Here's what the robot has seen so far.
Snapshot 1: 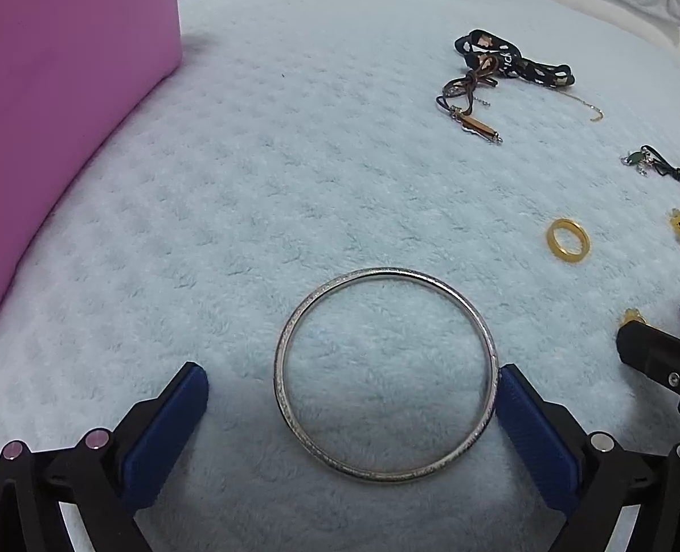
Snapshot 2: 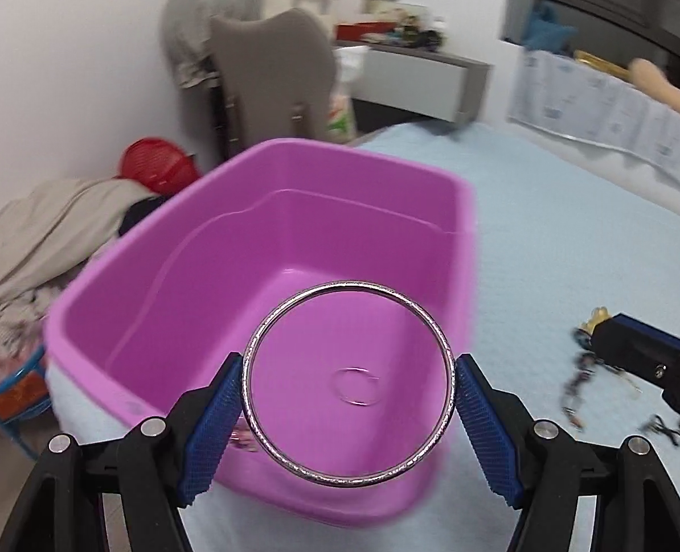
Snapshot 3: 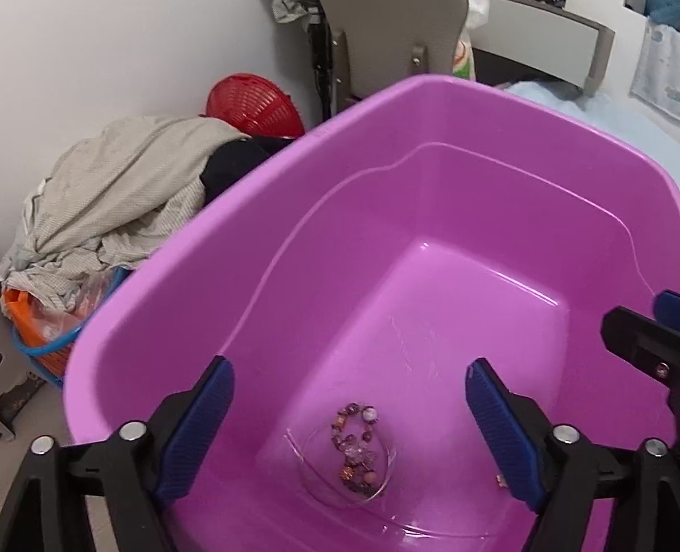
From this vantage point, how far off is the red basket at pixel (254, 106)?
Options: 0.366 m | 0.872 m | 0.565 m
0.872 m
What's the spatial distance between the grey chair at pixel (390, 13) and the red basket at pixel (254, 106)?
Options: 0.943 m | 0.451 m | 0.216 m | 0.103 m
0.451 m
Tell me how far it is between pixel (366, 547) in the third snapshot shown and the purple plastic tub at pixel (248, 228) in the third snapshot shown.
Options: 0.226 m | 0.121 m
0.226 m
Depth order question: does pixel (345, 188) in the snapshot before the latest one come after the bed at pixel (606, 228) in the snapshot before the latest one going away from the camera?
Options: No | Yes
No
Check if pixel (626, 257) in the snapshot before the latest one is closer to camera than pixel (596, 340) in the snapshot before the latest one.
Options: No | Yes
No
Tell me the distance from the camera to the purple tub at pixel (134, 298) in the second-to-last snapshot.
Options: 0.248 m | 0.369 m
0.248 m
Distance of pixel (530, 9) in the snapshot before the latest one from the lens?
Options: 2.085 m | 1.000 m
1.000 m
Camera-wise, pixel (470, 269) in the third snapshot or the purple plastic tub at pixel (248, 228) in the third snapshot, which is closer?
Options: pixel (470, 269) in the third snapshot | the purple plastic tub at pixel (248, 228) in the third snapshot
the purple plastic tub at pixel (248, 228) in the third snapshot
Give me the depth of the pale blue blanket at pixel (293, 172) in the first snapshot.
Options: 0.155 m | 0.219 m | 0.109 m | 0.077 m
0.155 m
